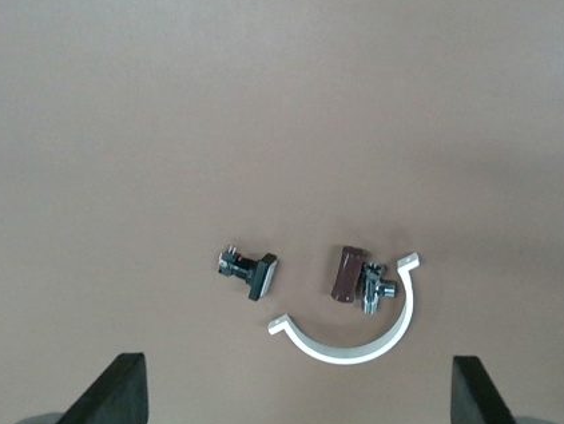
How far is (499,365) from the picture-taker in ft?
2.08

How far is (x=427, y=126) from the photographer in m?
0.56

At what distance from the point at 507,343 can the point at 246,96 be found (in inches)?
17.06

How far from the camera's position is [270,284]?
0.64 meters

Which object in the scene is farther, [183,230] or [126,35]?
[183,230]

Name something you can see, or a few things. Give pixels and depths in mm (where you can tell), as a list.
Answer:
- brown clip (349, 274): 601 mm
- black clip (251, 268): 627 mm
- white C-shaped ring (349, 356)

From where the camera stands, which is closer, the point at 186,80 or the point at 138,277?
the point at 186,80

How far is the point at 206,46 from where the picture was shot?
1.883 ft

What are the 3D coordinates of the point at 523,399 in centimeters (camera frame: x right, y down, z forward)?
(30.7, 23.9, 64.2)

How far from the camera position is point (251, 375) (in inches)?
26.79

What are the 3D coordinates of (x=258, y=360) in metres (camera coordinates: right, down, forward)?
(-0.028, 0.188, 0.673)

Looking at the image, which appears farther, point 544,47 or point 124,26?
point 124,26

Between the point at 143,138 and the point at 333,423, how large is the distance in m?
0.43

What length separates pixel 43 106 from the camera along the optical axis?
0.62m

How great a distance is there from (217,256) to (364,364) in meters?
0.23

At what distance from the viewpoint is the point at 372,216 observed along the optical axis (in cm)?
60.2

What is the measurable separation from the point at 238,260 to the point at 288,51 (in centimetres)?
25.0

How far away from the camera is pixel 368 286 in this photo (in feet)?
1.99
